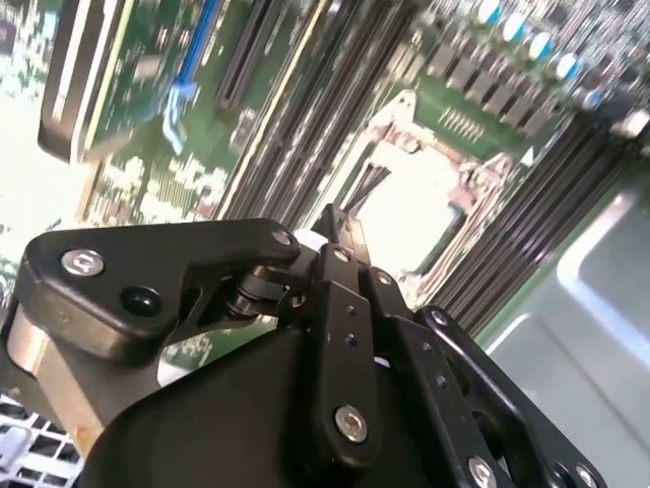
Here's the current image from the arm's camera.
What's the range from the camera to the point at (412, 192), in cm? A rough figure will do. 19cm
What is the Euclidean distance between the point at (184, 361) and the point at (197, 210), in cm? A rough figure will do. 10cm
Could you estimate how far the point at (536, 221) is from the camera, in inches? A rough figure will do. 8in
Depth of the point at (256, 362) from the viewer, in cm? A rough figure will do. 8cm
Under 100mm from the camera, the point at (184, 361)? no
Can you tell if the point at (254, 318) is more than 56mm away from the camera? yes
